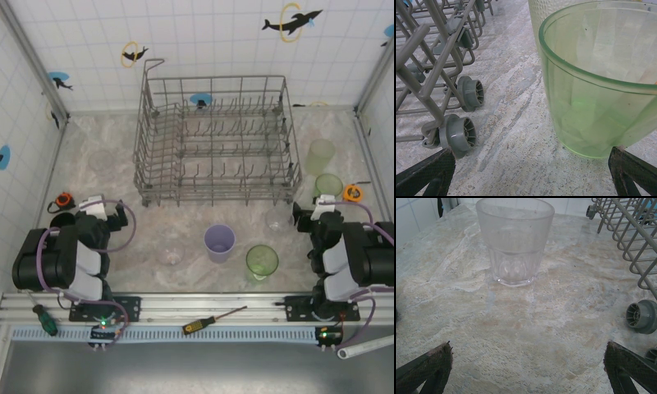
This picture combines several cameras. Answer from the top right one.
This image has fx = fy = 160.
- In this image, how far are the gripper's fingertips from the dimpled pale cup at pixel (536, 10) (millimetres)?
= 145
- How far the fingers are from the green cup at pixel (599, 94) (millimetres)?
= 54
